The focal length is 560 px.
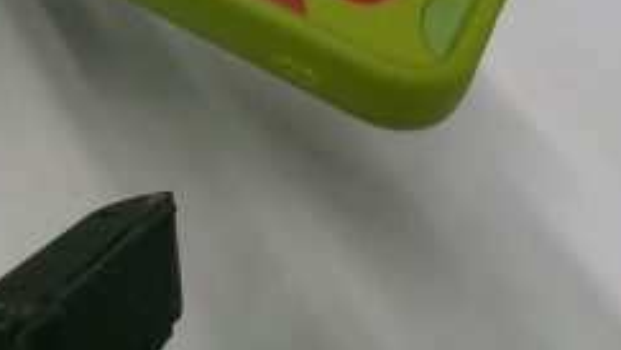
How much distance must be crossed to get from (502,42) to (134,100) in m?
0.14

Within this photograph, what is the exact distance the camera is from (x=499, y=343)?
0.494 feet

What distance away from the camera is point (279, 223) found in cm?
16.6

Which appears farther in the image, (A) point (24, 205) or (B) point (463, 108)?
(B) point (463, 108)

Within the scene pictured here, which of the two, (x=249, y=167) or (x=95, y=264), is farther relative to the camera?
(x=249, y=167)

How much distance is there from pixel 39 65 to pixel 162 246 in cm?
13.5

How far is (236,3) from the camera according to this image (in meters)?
0.10

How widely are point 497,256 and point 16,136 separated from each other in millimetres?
149

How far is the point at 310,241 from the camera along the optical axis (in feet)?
0.54

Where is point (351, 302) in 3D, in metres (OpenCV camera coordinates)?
(0.012, 0.036, 0.155)

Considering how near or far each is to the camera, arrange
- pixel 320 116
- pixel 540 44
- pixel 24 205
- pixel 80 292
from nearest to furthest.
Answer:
1. pixel 80 292
2. pixel 24 205
3. pixel 320 116
4. pixel 540 44

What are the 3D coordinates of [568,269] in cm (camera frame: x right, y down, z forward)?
(8.0, 3.0, 16.4)

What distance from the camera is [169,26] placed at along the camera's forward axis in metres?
0.20

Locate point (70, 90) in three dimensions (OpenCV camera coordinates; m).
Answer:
(-0.075, -0.027, 0.186)

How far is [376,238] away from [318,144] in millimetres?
38

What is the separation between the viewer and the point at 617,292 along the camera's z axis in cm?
16.1

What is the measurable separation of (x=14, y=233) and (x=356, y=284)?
9.4 cm

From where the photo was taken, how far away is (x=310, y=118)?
187 millimetres

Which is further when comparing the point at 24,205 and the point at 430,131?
the point at 430,131

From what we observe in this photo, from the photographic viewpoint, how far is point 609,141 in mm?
192

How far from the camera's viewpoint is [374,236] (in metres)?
0.17

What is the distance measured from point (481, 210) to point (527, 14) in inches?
4.04

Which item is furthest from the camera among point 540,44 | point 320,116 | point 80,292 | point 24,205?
point 540,44
